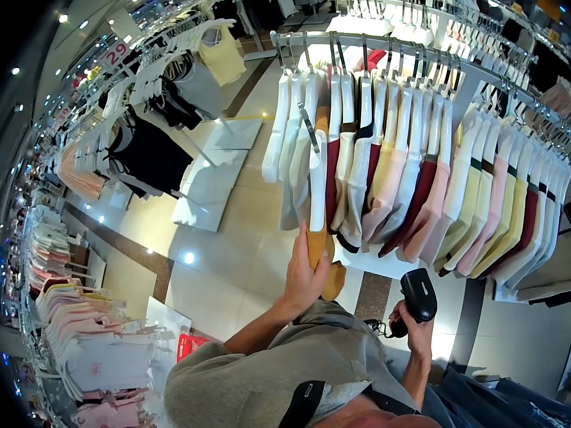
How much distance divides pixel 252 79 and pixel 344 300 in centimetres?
341.8

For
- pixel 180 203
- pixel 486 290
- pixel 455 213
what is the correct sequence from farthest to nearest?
pixel 180 203
pixel 486 290
pixel 455 213

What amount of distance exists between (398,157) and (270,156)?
237 mm

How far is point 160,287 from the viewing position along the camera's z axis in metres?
1.926

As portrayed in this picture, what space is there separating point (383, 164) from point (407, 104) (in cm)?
12.7

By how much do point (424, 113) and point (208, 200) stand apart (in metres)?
2.023

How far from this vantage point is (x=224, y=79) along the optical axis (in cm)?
134.3

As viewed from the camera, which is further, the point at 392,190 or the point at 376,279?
the point at 376,279

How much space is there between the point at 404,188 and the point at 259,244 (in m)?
1.571

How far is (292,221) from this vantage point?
20.93 inches

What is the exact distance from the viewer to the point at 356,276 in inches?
56.60

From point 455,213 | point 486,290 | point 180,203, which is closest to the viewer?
point 455,213

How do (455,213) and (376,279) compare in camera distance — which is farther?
(376,279)

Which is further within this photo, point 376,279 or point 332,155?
point 376,279

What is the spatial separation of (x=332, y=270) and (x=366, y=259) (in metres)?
1.107

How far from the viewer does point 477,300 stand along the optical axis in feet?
3.760

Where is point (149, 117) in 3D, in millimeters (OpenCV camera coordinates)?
(-953, -674, 1190)

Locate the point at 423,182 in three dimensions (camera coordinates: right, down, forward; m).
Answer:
(0.245, -0.061, 0.337)

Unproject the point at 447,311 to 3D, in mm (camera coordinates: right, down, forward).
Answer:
(1395, 838, 1378)

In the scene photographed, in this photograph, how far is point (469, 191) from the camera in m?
0.290

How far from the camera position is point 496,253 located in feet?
0.978

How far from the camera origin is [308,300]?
34.8 cm

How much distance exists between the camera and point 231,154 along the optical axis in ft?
7.339
